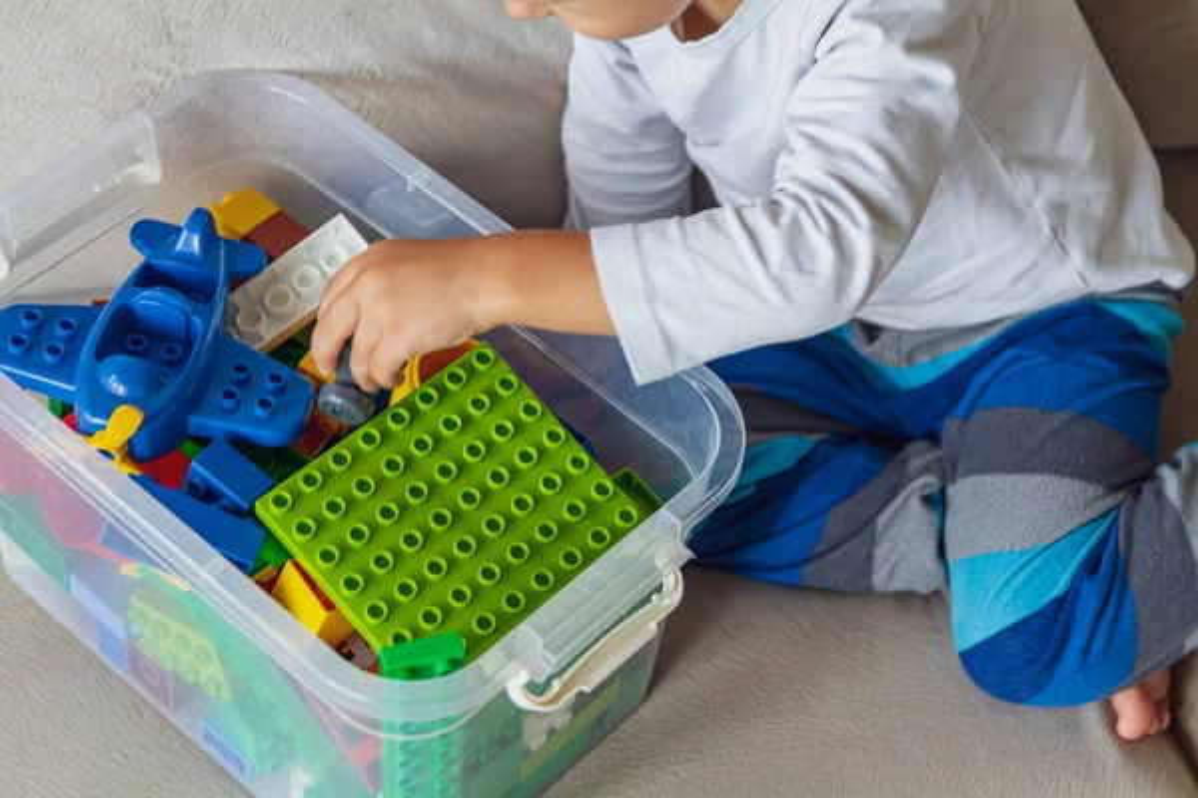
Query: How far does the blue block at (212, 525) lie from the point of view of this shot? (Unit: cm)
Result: 96.0
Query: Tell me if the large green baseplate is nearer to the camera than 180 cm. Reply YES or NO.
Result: YES
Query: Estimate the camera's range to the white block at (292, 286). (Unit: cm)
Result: 105.9
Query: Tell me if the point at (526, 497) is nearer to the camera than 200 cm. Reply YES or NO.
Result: YES
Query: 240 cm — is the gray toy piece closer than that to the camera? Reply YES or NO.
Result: YES
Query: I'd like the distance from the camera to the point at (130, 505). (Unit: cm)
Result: 93.2
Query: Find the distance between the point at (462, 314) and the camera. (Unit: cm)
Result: 95.8
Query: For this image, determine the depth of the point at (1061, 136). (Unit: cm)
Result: 105.9
